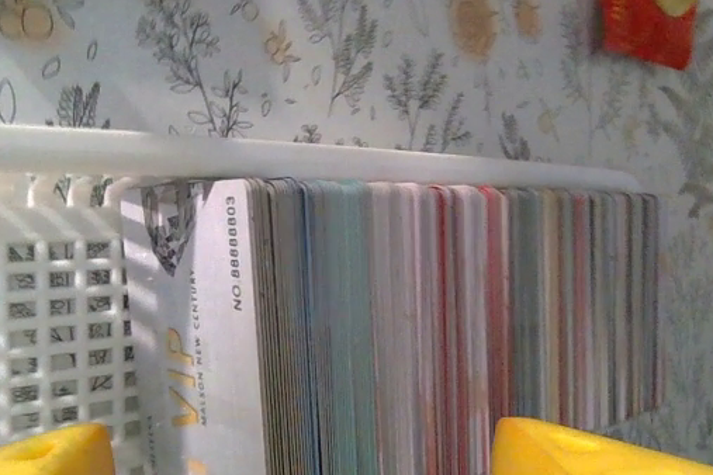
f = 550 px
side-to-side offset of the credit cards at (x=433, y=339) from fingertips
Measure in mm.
35 millimetres right
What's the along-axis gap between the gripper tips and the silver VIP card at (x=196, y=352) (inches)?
1.5 inches
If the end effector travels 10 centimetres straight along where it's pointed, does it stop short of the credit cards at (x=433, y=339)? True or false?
False
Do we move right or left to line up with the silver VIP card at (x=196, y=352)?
Left
